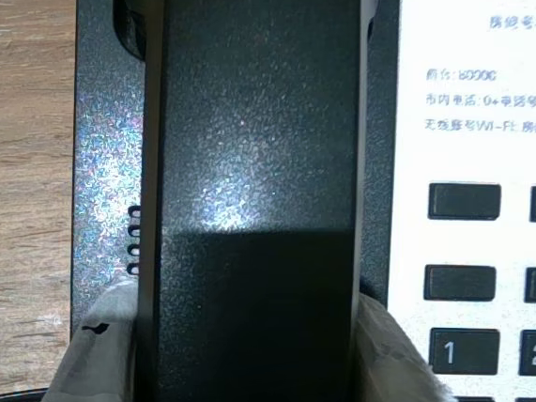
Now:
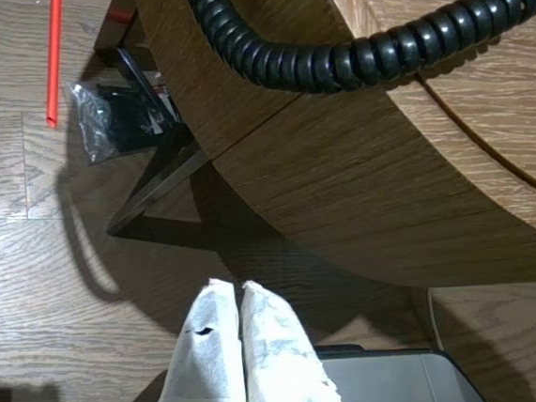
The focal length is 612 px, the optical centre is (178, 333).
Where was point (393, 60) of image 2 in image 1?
moved
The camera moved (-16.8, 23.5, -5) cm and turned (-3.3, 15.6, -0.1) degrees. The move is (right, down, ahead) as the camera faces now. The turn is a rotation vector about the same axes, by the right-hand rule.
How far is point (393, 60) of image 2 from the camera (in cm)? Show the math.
Match in image 1: it moved, so can't triangulate
Depth ≈ 19.4 cm
